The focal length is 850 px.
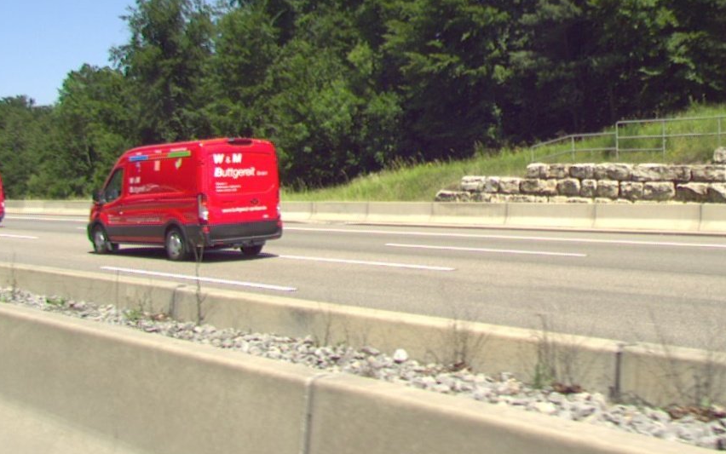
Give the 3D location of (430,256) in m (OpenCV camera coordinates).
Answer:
(1.47, 0.62, 18.17)

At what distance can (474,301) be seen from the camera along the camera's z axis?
11.2 m

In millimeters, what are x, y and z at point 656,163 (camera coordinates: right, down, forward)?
(10193, -2097, 28535)

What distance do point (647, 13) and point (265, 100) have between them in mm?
34461

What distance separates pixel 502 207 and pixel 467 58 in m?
15.7

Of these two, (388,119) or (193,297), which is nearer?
(193,297)

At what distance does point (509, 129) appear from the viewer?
141ft

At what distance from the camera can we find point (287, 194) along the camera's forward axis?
15.3 m

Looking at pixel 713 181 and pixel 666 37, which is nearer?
pixel 713 181

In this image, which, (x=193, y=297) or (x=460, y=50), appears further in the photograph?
(x=460, y=50)

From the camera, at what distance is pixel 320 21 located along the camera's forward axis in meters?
72.0

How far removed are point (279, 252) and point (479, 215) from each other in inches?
582

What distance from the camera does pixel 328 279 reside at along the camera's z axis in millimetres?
14299

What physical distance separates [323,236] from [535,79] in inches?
1156

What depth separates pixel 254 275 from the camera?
1534cm

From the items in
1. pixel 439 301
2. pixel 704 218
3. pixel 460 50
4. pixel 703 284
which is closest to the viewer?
pixel 439 301

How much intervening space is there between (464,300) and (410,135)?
39.0 m

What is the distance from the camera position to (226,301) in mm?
11789

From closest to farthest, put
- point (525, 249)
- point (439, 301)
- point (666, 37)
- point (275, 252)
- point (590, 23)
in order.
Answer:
point (439, 301) < point (275, 252) < point (525, 249) < point (666, 37) < point (590, 23)

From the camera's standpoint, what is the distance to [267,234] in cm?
1586

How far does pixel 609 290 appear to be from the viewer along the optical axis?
38.6ft

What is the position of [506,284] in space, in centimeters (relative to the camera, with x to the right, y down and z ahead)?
(223, 86, 1301)

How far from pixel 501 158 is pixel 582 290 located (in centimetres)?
2569
